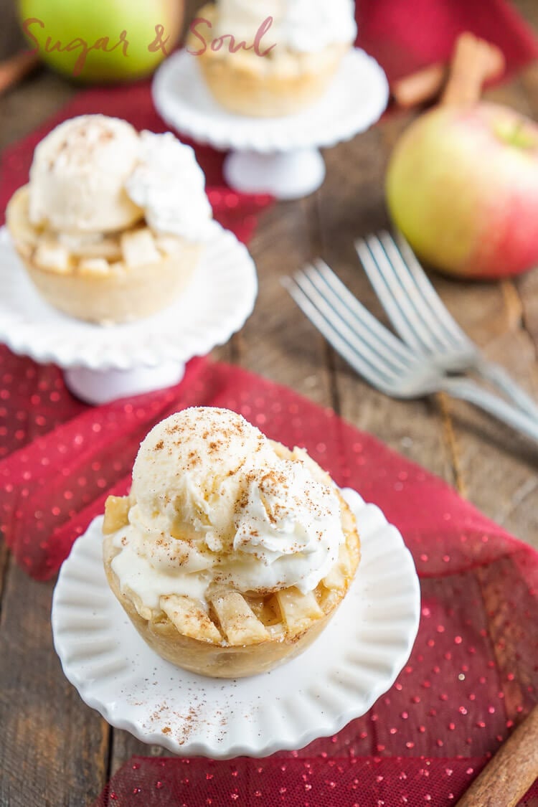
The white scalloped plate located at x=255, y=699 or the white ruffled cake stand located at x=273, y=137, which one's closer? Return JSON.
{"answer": "white scalloped plate"}
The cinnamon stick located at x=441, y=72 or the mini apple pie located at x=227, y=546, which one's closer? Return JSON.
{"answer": "mini apple pie"}
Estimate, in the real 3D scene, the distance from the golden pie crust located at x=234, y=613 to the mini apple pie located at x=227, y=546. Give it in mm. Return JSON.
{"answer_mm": 21}
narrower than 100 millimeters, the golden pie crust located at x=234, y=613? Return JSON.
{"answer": true}
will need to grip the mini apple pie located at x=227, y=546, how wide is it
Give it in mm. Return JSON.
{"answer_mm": 81}
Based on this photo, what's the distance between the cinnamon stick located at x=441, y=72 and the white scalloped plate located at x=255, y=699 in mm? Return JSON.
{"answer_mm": 428}
